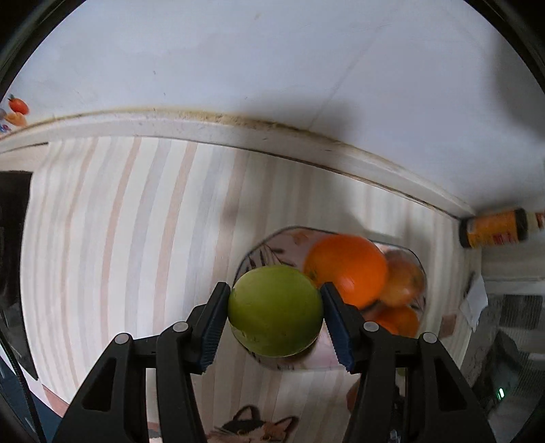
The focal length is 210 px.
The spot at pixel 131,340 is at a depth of 6.2 centimetres.
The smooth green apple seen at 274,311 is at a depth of 9.2 centimetres.
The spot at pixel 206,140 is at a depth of 21.8 centimetres.
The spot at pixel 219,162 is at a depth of 22.5 centimetres.
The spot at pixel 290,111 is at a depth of 17.6 centimetres.
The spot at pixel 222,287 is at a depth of 10.7 centimetres.
